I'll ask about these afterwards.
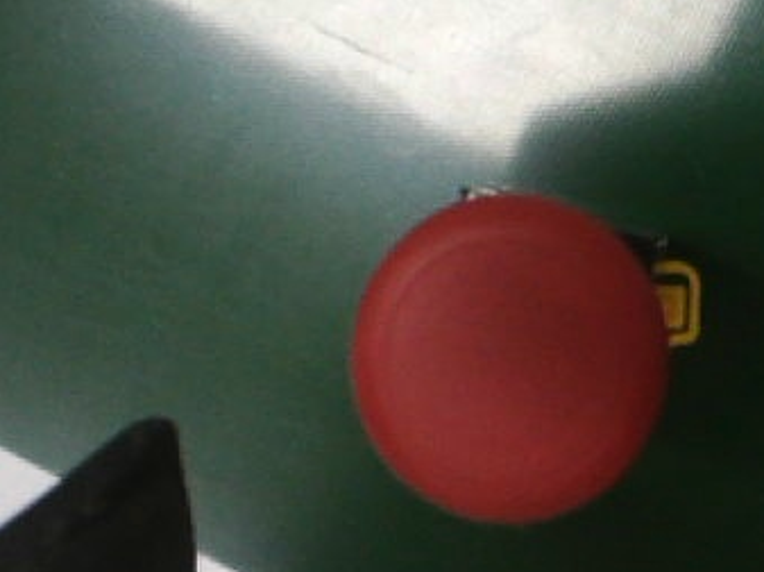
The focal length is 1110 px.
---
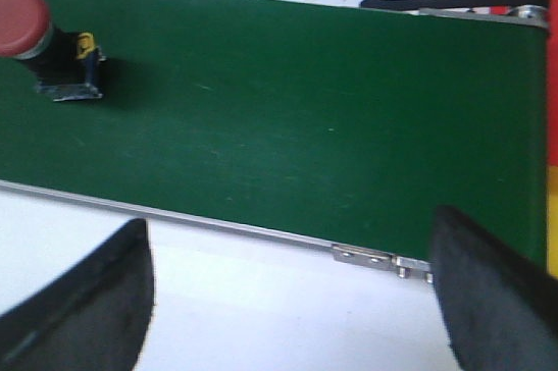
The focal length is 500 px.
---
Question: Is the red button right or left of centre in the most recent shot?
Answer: left

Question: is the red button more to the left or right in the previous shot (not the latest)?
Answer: right

